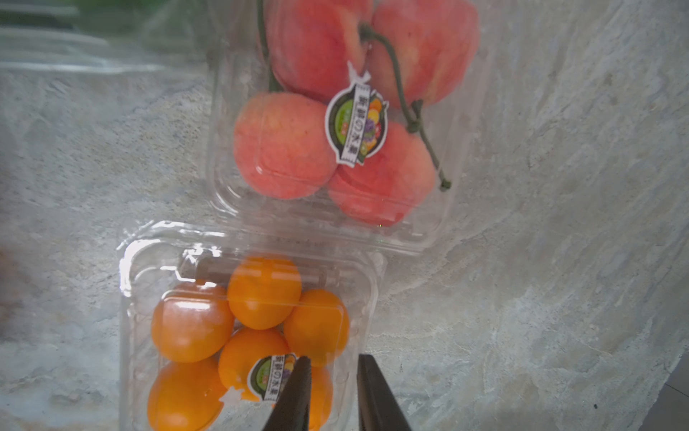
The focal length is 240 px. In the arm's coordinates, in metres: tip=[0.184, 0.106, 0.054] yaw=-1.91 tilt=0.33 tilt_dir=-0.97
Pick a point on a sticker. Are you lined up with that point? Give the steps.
Sticker: pixel (266, 376)
Spot straight below the gripper: (319, 303)
Error right in the image ≈ -0.029 m
Error up in the image ≈ -0.019 m
Image right, in the arm's axes = (cos(yaw), sin(yaw)) = (cos(-1.91), sin(-1.91)) = (-0.333, -0.943)
Image up, in the arm's axes = (-sin(yaw), cos(yaw)) = (0.943, -0.333)
Move = error right * image right + error up * image up = -0.029 * (-0.333, -0.943) + (-0.019) * (0.943, -0.333) = (-0.008, 0.034) m
Target = tip + move = (0.184, 0.106) + (-0.008, 0.034) = (0.176, 0.140) m
Length of the move = sqrt((-0.008)^2 + 0.034^2) = 0.035 m
Lined up (within 0.02 m)? 0.035 >= 0.02, so no
